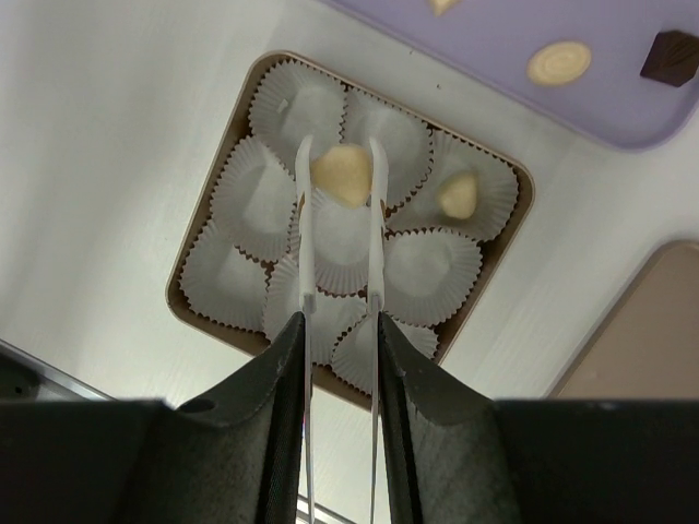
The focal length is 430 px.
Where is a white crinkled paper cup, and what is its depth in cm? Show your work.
Location: (222, 283)
Edges: (199, 314), (249, 259)
Apparent size = sqrt((249 - 199)^2 + (314 - 259)^2) = 74 px
Real size ≈ 5.2 cm
Depth = focal length * real size / apparent size = 430 * 5.2 / 74 = 30.2 cm
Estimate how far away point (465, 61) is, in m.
0.282
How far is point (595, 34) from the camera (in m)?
0.271
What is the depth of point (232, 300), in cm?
31.0
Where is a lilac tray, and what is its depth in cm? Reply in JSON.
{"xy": [488, 38], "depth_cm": 27.8}
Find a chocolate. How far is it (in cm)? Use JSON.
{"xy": [671, 64], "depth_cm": 26.1}
